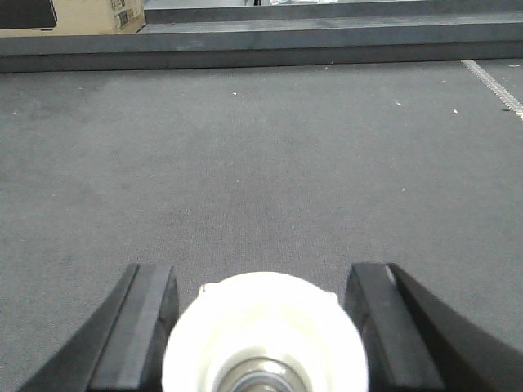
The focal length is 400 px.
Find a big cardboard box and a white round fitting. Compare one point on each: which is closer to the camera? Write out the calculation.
Big cardboard box: pixel (50, 16), depth ≈ 84.6 cm
White round fitting: pixel (258, 331), depth ≈ 10.2 cm
Compare the depths: 10.2 < 84.6
Closer: white round fitting
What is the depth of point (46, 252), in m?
0.47
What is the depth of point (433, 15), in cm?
111.7
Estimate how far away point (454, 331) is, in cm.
7.7
